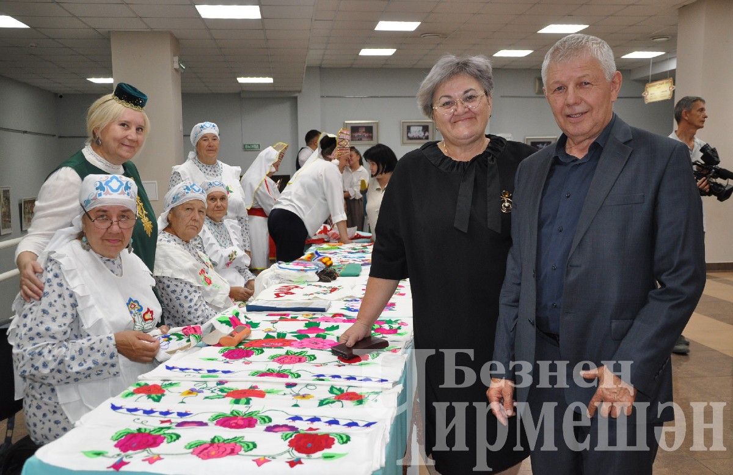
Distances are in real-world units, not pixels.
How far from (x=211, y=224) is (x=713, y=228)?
21.6ft

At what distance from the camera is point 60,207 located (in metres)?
2.15

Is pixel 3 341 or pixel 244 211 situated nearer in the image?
pixel 3 341

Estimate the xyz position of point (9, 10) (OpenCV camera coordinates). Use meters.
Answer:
(-3.97, -2.53, 6.32)

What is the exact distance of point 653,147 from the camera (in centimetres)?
130

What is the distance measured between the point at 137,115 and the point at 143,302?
33.3 inches

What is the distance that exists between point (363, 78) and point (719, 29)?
22.9ft

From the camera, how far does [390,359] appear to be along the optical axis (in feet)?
5.25

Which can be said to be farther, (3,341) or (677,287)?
(3,341)

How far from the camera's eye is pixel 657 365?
1262 millimetres

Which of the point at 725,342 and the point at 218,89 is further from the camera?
the point at 218,89

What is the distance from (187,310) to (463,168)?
1.49 meters

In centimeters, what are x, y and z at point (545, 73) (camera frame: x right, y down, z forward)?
(46, -42, 146)

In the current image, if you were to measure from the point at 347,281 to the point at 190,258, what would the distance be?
0.77 meters

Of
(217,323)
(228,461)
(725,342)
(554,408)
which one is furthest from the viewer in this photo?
(725,342)

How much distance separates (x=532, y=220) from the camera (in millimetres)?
1462

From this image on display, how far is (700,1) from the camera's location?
720 cm

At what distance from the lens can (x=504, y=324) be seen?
1549 mm

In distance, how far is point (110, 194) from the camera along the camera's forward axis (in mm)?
1985

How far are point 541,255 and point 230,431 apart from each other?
86 centimetres

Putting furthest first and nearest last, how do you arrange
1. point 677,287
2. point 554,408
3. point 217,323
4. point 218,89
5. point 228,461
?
point 218,89 → point 217,323 → point 554,408 → point 677,287 → point 228,461

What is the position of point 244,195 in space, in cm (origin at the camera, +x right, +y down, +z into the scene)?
(-116, -40, 538)

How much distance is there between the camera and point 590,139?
1.43 m
